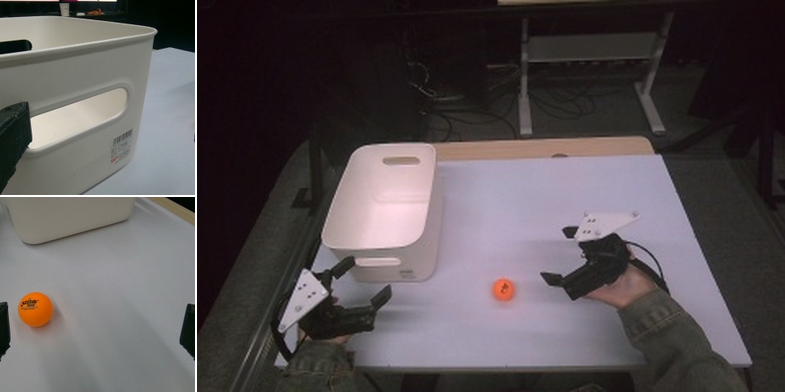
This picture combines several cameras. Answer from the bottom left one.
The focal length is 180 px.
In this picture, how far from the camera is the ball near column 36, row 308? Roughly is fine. roughly 19 cm
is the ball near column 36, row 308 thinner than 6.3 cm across yes
